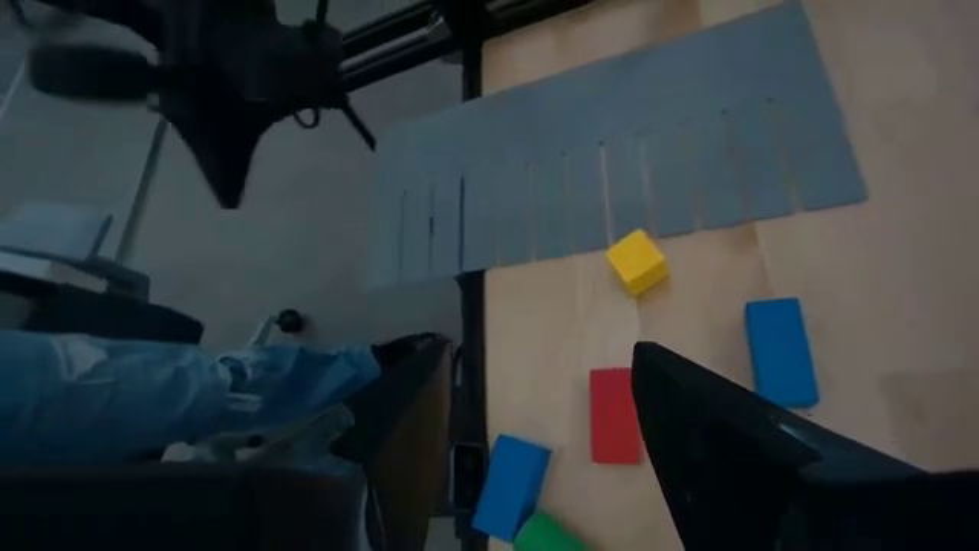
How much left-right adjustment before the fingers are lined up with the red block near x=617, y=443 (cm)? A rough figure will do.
7 centimeters right.

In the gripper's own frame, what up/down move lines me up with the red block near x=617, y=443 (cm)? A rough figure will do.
Go 15 centimeters down.

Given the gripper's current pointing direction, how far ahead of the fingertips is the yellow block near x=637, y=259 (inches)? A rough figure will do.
About 9 inches along the axis.

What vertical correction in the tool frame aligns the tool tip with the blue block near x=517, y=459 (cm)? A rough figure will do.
You'd move 17 centimeters down.

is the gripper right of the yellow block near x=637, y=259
No

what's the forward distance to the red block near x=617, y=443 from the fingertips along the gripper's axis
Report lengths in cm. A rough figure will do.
Something like 16 centimeters.

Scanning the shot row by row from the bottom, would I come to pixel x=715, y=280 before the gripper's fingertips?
No.

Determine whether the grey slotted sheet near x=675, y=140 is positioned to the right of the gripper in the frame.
Yes

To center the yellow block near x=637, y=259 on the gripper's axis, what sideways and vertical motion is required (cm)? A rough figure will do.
Move 9 centimeters right and 5 centimeters down.

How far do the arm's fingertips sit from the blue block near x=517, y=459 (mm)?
I'd put it at 231 millimeters.

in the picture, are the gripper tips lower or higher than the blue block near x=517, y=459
In the picture, the gripper tips appear higher than the blue block near x=517, y=459.

